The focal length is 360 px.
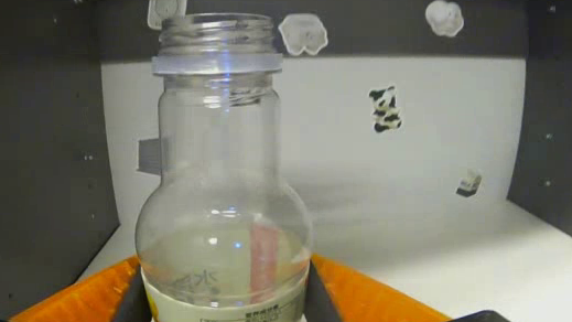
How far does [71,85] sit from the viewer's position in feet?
0.77

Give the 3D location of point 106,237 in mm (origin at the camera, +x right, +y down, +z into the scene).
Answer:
(-172, 93, 311)

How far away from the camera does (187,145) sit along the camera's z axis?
3.88 inches

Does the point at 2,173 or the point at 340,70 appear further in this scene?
the point at 340,70

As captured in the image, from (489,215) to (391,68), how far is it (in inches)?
9.30

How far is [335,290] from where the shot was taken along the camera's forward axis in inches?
4.64

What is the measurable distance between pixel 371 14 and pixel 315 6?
0.06m

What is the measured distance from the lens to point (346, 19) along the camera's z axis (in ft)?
0.97

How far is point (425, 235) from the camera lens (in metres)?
0.35

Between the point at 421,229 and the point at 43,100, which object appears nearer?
the point at 43,100

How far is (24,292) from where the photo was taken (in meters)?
0.17

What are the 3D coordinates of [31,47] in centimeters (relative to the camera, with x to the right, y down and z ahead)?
(-16.3, -7.8, 17.3)

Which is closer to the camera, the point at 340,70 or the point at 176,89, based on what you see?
the point at 176,89

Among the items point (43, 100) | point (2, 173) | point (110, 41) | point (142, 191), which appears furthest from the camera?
point (142, 191)

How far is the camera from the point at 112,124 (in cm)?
30.8

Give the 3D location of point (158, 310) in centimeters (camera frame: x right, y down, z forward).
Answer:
(-4.2, 6.3, 11.0)

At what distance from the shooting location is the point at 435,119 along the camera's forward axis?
34.1 cm

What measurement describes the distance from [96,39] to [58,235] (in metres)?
0.20

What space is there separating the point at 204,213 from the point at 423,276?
0.26 m

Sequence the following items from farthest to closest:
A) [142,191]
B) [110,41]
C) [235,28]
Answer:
[142,191]
[110,41]
[235,28]

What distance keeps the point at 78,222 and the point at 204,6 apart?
0.795 ft

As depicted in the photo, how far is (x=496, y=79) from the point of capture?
33.2 centimetres

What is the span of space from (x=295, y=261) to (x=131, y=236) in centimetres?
27.5
